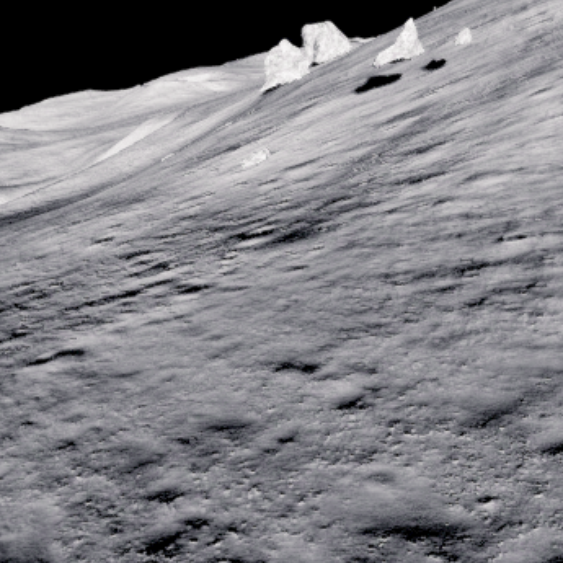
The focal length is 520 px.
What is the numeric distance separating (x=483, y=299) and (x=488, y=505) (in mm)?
5942

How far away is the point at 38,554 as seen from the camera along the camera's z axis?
7.26m

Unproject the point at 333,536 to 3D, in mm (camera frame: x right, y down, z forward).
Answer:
(646, 3330, 6717)

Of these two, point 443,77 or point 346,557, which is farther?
point 443,77

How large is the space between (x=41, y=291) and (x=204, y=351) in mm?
13213

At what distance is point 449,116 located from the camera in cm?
2735

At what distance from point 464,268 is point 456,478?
7.25 meters

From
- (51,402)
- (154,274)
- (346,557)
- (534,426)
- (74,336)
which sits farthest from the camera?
(154,274)

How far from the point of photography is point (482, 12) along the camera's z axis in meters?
54.3

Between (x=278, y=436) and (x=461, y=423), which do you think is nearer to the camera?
(x=461, y=423)

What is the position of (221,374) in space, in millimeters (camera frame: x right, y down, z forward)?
(-1415, 2136, 11593)

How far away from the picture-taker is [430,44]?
48.7m

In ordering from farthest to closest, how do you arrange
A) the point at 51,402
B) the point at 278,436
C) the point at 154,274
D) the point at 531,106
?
the point at 531,106, the point at 154,274, the point at 51,402, the point at 278,436

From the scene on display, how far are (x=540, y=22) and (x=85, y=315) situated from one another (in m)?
35.5

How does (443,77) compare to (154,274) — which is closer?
(154,274)

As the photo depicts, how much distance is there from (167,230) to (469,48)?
87.2ft

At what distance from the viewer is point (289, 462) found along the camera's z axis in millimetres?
8283

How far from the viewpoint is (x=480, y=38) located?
137 ft

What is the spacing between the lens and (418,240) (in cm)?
1610

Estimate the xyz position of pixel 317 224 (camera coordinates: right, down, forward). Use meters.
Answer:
(1.16, -2.03, 20.22)

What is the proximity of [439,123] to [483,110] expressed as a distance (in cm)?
184

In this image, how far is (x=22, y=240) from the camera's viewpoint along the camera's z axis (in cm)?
3781

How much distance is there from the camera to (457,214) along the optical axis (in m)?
17.1
